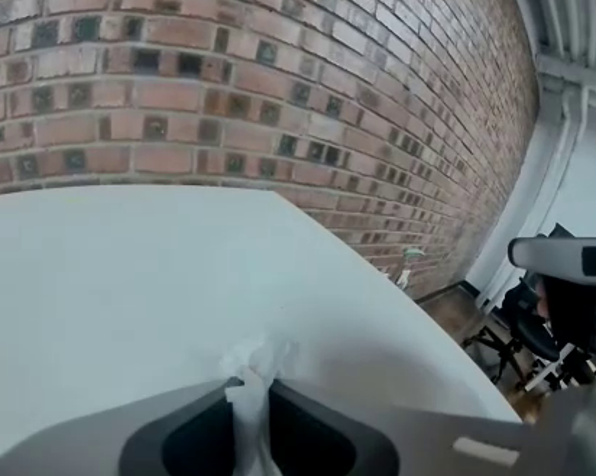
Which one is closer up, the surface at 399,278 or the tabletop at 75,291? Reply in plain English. Comparing how far the surface at 399,278 and the tabletop at 75,291 are from the camera, the nearer is the tabletop at 75,291.
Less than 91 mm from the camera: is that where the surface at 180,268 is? No.
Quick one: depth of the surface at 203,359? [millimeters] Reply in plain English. From the lens, the surface at 203,359 is about 122 mm away.
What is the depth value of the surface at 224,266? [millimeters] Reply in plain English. The distance from the camera to the surface at 224,266 is 213 mm.
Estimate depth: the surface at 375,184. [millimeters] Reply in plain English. Along the camera's viewing axis, the surface at 375,184 is 734 mm out.
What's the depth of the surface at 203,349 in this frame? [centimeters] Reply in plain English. Measured from the camera, the surface at 203,349 is 12.6 cm away.
